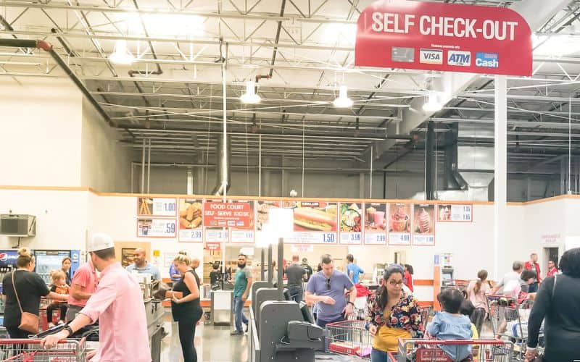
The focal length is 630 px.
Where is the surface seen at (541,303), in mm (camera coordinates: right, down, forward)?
(1733, 848, 4340)

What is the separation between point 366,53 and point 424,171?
65.4 feet

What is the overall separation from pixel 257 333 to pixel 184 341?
162 centimetres

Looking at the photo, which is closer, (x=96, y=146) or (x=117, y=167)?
(x=96, y=146)

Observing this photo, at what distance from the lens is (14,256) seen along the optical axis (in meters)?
14.5

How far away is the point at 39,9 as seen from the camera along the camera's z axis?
1279 cm

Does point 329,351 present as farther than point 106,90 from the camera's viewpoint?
No

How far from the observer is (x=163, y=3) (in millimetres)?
12703

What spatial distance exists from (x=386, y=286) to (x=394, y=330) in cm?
35

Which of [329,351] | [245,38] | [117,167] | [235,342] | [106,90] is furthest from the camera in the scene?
[117,167]

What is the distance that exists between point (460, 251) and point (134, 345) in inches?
650

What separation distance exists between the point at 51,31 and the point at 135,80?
120 inches

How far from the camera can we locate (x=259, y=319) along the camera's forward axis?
5.27 m

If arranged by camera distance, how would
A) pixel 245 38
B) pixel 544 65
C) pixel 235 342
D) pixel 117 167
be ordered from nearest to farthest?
pixel 235 342 → pixel 245 38 → pixel 544 65 → pixel 117 167

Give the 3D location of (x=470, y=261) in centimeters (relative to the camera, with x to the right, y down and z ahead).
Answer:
(548, 246, 1914)

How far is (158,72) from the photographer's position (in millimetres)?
15922

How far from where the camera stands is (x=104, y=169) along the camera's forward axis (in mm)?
20156

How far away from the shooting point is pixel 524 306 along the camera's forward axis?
929cm

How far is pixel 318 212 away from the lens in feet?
61.8

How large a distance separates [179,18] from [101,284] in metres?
10.1

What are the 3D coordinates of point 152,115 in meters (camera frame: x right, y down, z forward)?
(-4.28, -2.05, 19.61)

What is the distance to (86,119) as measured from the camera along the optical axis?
56.9ft

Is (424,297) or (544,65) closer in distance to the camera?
(544,65)
